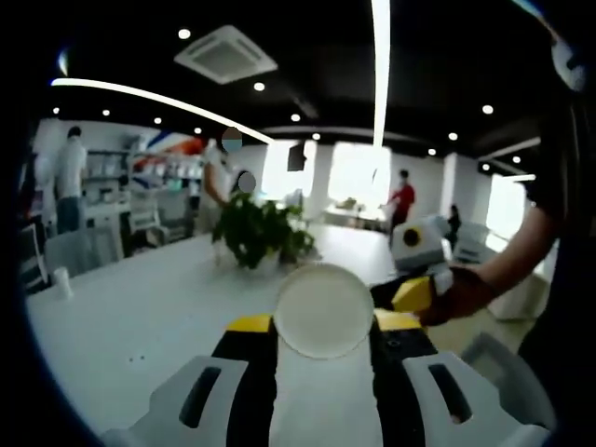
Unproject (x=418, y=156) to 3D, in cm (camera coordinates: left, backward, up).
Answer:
(-265.4, -457.8, 191.0)

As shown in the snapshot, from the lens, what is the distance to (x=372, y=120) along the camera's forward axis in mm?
3925

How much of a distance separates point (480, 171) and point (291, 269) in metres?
5.227

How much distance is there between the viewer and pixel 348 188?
5.133m

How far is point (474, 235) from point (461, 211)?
214.2 cm

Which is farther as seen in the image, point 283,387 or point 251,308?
point 251,308

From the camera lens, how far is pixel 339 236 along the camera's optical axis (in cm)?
157.3

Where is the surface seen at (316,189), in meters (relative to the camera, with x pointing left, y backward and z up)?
(0.075, -5.338, 1.063)

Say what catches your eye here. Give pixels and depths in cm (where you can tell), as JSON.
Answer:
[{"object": "white paper cup", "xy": [324, 312], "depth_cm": 9.4}, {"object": "long white table", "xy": [140, 321]}, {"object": "potted plant", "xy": [262, 233], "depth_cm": 63.3}]

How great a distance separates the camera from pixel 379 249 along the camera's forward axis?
1.323 meters

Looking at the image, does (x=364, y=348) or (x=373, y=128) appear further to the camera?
(x=373, y=128)

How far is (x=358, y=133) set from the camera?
4.475m

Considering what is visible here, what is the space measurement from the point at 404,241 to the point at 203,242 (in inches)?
42.07

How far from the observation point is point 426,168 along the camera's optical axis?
455.1 cm

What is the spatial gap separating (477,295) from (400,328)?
0.734ft

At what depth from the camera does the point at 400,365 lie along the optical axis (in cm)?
5.5

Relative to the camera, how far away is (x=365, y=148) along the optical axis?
4923 millimetres

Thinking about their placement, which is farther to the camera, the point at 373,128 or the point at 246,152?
the point at 246,152
